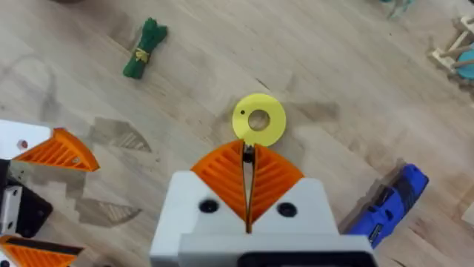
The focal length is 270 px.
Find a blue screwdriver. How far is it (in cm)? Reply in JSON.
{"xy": [385, 208], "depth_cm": 43.6}
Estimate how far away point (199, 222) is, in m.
0.123
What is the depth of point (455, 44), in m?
0.447
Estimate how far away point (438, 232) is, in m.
0.477
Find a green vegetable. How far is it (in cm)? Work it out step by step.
Position in the image: (144, 47)
Edge pixels: (131, 77), (158, 23)
Size in the image = sqrt((158 - 131)**2 + (77 - 23)**2) = 60 px
True size ~ 9.4 cm
Distance = focal length * true size / size in the image = 270 * 9.4 / 60 = 42.3 cm
